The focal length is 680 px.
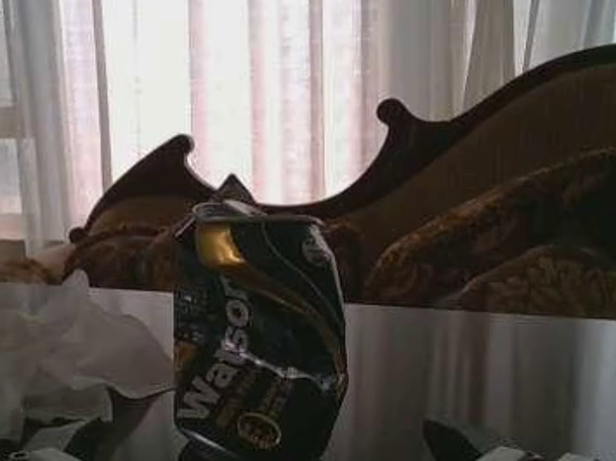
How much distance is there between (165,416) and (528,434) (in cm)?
15.9

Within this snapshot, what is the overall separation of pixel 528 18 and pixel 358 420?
2.065 metres

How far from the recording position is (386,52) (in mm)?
2227

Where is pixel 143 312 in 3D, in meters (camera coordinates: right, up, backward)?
(-0.114, -0.057, -0.459)

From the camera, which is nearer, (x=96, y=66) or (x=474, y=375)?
(x=474, y=375)

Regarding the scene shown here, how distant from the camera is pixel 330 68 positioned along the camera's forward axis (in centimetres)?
226.9

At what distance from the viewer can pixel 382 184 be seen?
170.2 cm

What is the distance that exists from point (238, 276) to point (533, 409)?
0.167m

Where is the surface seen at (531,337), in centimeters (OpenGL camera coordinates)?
(13.3, -6.5, -42.1)

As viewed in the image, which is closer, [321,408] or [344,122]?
[321,408]

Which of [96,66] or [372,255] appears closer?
[372,255]

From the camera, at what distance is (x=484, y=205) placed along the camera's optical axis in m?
1.434

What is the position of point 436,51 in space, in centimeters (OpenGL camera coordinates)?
(39.2, 55.5, -220.1)

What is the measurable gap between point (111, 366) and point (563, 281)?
108.9cm

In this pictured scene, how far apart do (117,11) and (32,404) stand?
7.632ft

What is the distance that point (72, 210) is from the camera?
252.8 cm

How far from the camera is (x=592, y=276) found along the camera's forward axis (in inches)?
49.26

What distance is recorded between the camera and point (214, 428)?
25.4 cm

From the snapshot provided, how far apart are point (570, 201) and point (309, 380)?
1.232 metres

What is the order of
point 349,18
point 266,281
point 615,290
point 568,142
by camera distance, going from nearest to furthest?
point 266,281, point 615,290, point 568,142, point 349,18

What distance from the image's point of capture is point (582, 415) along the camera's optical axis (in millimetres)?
316

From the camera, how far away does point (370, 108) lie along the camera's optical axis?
2261mm

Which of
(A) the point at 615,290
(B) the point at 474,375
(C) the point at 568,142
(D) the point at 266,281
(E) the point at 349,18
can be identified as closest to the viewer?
(D) the point at 266,281
